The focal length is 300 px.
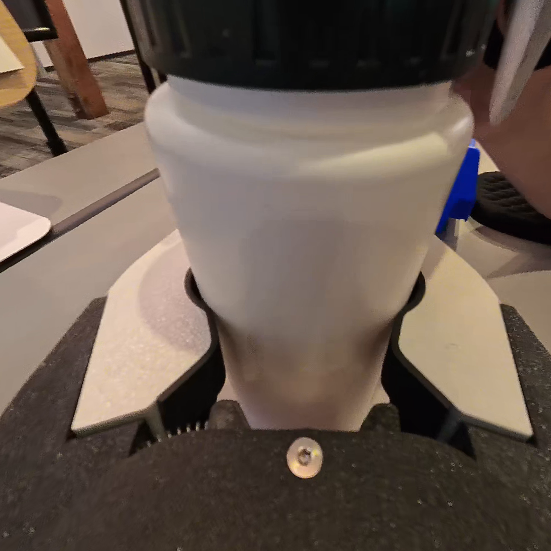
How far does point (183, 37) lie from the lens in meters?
0.041

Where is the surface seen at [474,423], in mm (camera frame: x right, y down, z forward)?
(39, 28, 58)

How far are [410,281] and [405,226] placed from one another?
25 mm

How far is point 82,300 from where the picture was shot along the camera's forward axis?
27.4cm

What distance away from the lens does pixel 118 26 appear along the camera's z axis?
4.306 metres

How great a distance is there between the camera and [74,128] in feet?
8.170

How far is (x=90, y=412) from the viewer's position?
0.218 feet

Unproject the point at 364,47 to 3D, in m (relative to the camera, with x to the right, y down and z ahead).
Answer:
(0.012, -0.030, 0.036)

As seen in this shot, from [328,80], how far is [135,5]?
0.033 meters

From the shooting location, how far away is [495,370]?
66 mm

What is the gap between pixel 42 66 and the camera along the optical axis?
362.8 centimetres

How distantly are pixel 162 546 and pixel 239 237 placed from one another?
4.5cm

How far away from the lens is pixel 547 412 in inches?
2.28

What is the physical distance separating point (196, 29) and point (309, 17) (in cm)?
1.6

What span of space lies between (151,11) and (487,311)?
3.85 inches

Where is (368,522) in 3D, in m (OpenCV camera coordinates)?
(0.014, 0.034, 0.046)

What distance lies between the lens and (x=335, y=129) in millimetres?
43
